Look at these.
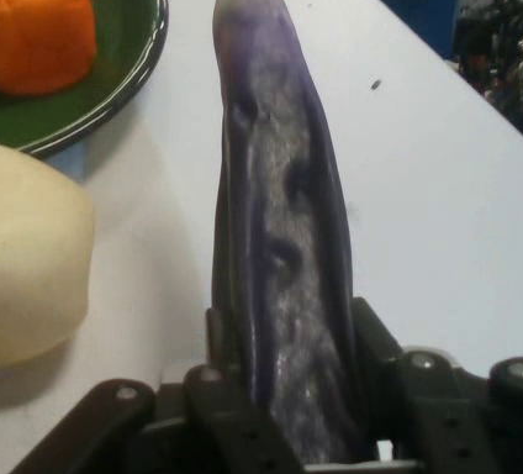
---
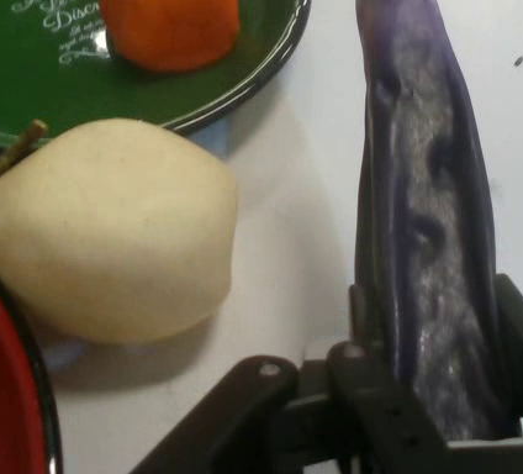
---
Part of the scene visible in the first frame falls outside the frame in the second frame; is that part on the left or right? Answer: right
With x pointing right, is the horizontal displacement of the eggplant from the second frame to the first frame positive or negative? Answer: negative
